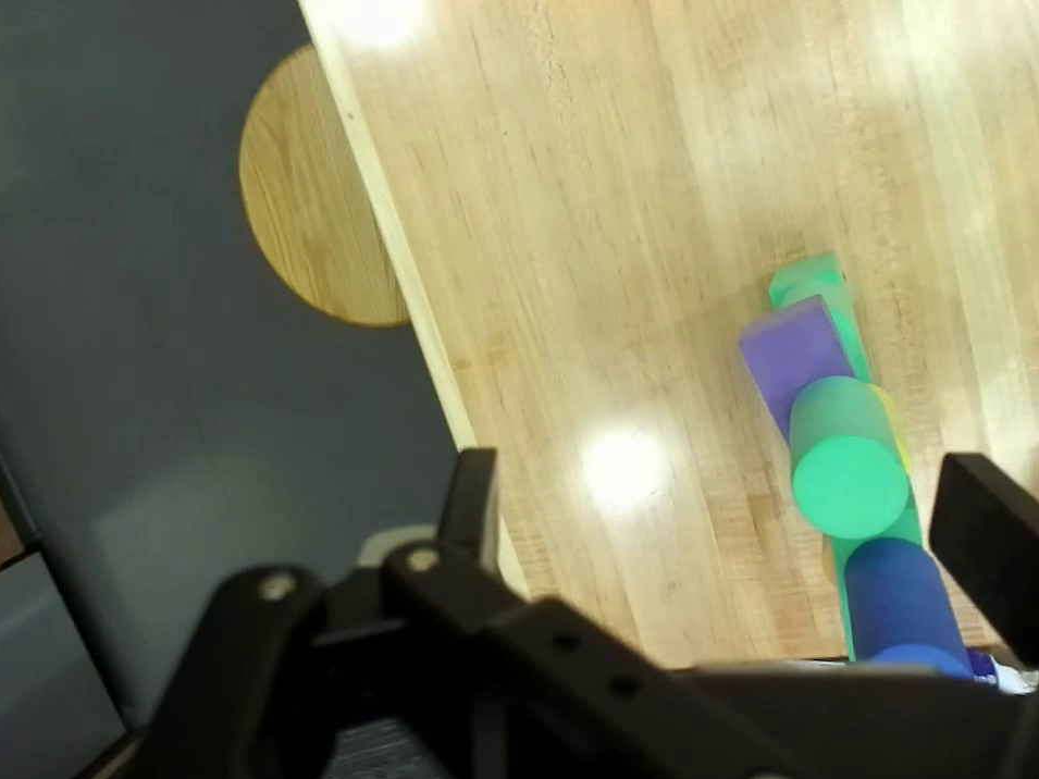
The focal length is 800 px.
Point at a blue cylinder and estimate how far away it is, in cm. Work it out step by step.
Pixel: (905, 632)
Edges: (850, 620), (949, 603)
Apparent size = sqrt((949 - 850)**2 + (620 - 603)**2) = 100 px
True size ~ 3.7 cm
Depth = focal length * true size / apparent size = 800 * 3.7 / 100 = 29.6 cm
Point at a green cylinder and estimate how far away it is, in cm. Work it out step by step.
Pixel: (853, 491)
Edges: (792, 475), (894, 441)
Apparent size = sqrt((894 - 792)**2 + (475 - 441)**2) = 108 px
True size ~ 3.5 cm
Depth = focal length * true size / apparent size = 800 * 3.5 / 108 = 25.9 cm
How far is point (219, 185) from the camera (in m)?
1.873
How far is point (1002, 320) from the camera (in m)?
0.475
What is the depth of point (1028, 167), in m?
0.447
